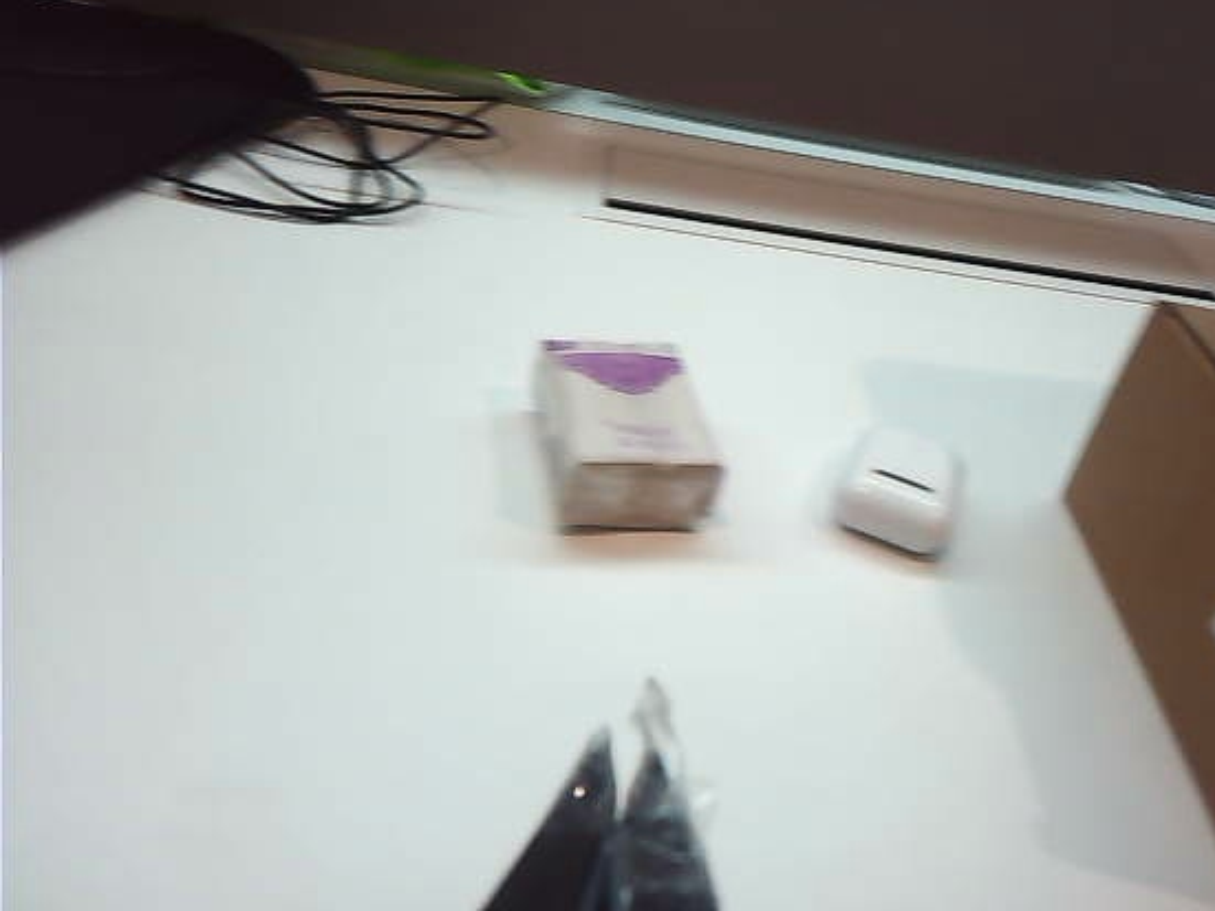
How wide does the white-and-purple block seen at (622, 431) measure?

It's about 5.7cm across.

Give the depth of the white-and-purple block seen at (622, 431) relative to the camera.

Somewhere near 31.9cm.

